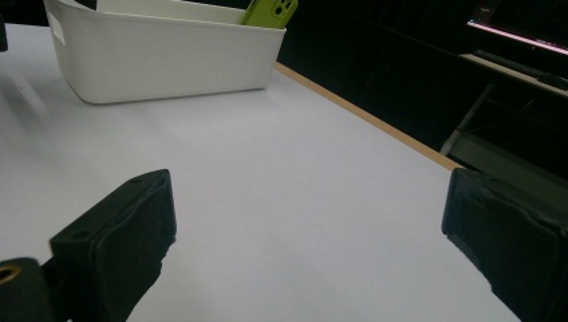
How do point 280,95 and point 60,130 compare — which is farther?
point 280,95

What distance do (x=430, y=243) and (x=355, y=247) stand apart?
0.083m

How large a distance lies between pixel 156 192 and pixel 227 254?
13.6 centimetres

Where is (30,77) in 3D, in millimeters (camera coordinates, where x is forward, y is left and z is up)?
(317, 277, 93)

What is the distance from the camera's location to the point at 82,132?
265 mm

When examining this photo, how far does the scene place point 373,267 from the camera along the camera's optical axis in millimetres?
227

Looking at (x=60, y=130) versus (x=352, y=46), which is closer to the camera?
(x=60, y=130)

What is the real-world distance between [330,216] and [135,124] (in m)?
0.216

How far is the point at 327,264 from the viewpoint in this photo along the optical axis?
0.218 meters

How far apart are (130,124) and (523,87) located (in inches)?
44.79

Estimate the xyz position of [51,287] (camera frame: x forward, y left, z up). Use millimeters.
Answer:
(53, 42, -23)

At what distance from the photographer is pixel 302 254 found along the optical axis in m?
0.219

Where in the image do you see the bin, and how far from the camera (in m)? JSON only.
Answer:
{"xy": [161, 57], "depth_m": 0.315}

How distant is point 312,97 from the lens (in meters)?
0.503

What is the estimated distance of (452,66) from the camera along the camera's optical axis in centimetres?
101.8

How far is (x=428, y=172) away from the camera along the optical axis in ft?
1.275

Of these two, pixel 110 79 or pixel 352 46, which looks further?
pixel 352 46

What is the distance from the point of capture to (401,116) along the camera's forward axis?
2.023 m
